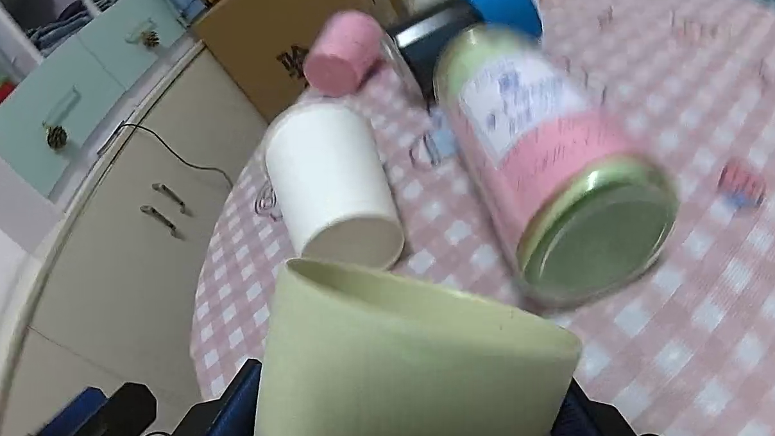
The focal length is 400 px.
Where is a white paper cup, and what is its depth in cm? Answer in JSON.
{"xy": [324, 167], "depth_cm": 19.1}
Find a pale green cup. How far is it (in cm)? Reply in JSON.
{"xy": [409, 402], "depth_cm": 6.1}
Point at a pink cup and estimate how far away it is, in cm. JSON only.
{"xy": [345, 52], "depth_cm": 32.3}
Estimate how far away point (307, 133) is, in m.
0.20
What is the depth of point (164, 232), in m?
0.77
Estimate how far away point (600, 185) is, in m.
0.11
